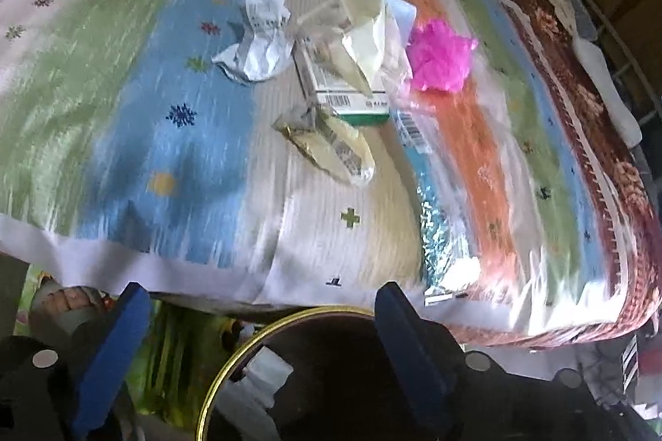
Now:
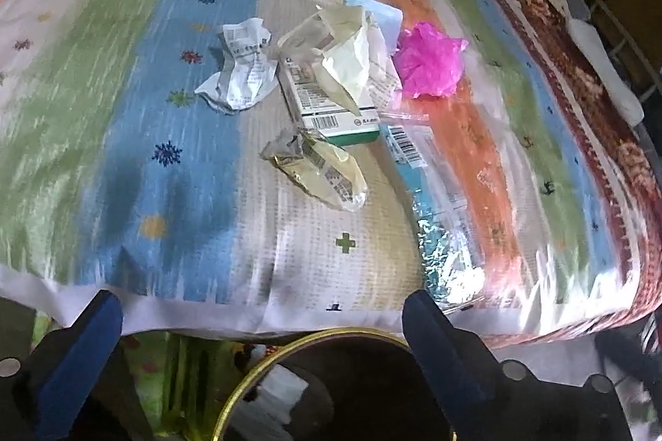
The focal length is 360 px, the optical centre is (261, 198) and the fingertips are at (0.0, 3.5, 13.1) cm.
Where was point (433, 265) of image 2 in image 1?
[432, 248]
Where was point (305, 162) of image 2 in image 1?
[316, 136]
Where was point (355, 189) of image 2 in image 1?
[364, 165]
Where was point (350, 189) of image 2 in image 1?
[358, 165]
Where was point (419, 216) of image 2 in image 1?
[423, 198]
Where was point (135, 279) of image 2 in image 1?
[140, 235]
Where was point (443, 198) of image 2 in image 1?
[446, 186]
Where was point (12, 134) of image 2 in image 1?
[26, 84]
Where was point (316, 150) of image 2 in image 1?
[328, 124]
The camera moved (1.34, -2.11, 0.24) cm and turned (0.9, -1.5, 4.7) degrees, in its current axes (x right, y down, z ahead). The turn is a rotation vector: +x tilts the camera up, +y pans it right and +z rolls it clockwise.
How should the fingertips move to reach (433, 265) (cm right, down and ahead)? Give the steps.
Same point in image 1: (432, 248)
Lens distortion: too large to triangulate
Estimated depth ≈ 27.3 cm
Right of the camera ≈ 14.3 cm
Down from the camera ≈ 5.7 cm
Offset = (right, down, depth) - fingertips = (14.3, 5.7, 27.3) - (0.0, 3.5, 13.1) = (14.3, 2.2, 14.2) cm
Between the fingers? no
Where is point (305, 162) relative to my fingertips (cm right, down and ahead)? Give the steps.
Same point in image 1: (316, 136)
Lens distortion: too large to triangulate
Estimated depth ≈ 27.6 cm
Right of the camera = (x - centre x) · depth / focal length = (305 - 261) · 27.6 / 360 = 3.4 cm
Down from the camera = (y - centre y) · depth / focal length = (162 - 198) · 27.6 / 360 = -2.8 cm
Offset = (right, down, depth) - fingertips = (3.4, -2.8, 27.6) - (0.0, 3.5, 13.1) = (3.4, -6.3, 14.5) cm
Between the fingers? no
